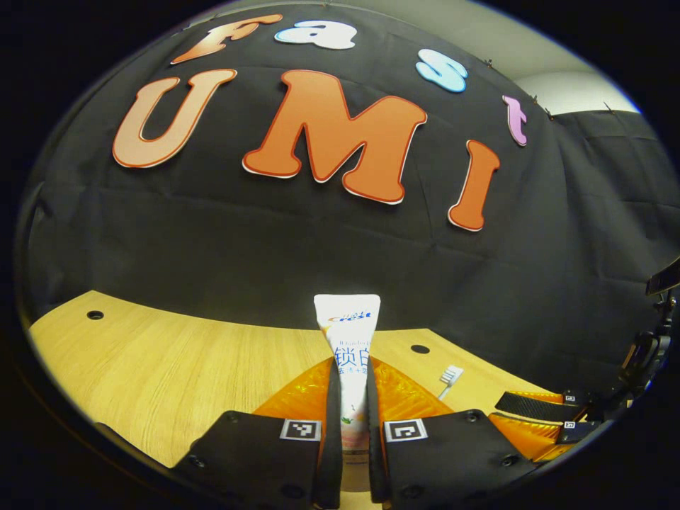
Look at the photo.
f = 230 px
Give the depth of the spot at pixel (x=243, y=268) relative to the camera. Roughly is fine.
Approx. 489 mm
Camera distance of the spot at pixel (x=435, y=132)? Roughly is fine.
Approx. 504 mm
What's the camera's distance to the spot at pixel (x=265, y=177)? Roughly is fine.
Approx. 437 mm
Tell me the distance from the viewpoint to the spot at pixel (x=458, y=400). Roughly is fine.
Approx. 346 mm
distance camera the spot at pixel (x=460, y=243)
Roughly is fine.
Approx. 645 mm
